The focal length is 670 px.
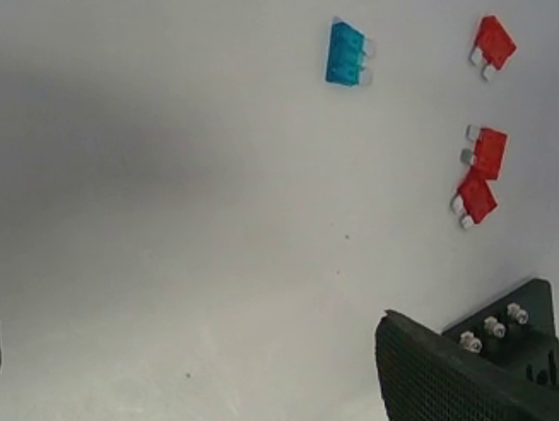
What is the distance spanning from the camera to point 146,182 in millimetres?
182

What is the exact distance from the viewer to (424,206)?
0.257m

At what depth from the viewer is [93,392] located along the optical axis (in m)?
0.175

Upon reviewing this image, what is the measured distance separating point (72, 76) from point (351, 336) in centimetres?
13.0

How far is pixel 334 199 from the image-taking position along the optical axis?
228 millimetres

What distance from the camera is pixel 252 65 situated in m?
0.204

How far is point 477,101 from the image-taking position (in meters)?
0.273

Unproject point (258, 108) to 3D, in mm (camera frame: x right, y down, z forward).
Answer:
(-7, -31, 206)

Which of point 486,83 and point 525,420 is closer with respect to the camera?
point 525,420

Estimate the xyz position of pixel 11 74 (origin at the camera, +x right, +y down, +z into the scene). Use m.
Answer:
(-0.065, -0.033, 0.157)

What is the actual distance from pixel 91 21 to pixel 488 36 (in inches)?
6.46

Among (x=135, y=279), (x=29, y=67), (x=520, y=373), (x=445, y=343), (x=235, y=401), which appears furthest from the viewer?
(x=520, y=373)

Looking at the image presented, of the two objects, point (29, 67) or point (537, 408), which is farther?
point (29, 67)

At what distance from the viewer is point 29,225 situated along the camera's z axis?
0.162 meters

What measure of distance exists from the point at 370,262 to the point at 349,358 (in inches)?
1.34

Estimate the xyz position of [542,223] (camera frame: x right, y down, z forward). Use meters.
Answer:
(0.112, 0.006, 0.306)

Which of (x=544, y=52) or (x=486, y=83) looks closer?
(x=486, y=83)

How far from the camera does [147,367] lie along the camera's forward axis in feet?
0.607

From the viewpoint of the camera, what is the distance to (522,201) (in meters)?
0.296

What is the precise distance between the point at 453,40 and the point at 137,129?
5.40 inches

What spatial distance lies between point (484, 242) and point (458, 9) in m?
0.091

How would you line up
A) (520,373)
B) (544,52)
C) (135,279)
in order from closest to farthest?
(135,279) < (520,373) < (544,52)

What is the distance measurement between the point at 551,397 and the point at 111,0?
0.453 ft
